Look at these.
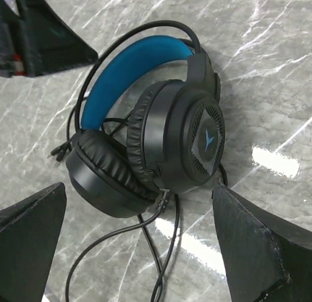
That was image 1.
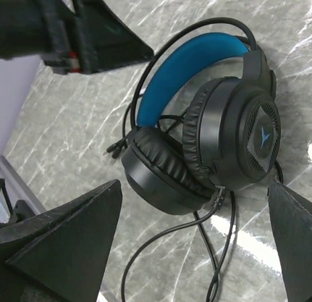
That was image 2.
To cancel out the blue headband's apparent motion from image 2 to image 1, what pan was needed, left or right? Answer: left
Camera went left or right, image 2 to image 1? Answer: right
